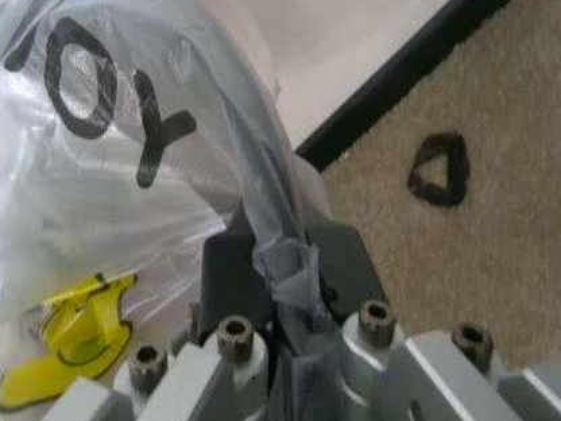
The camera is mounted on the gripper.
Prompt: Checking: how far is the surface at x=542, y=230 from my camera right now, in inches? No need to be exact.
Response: 17 in

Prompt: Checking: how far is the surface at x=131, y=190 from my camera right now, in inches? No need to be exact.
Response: 5 in

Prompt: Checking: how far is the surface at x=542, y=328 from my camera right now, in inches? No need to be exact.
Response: 16 in

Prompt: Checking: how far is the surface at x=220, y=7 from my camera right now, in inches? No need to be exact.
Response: 12 in

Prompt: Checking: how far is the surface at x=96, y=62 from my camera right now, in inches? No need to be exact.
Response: 5 in

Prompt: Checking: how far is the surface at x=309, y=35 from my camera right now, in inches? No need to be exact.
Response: 18 in

